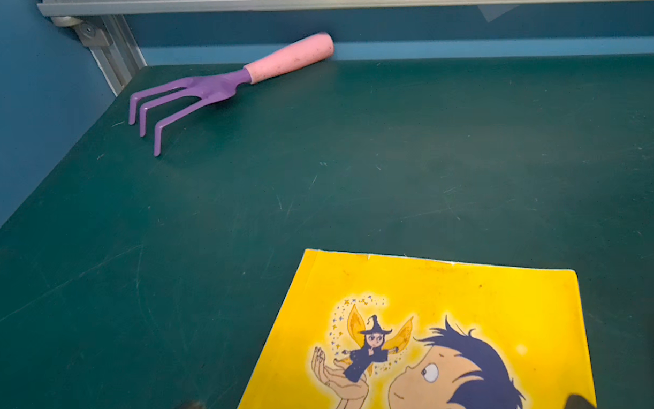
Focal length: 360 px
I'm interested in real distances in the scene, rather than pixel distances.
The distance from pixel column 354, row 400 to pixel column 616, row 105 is 0.350 m.
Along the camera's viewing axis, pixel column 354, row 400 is 0.183 m out.
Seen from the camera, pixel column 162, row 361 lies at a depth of 0.231 m.
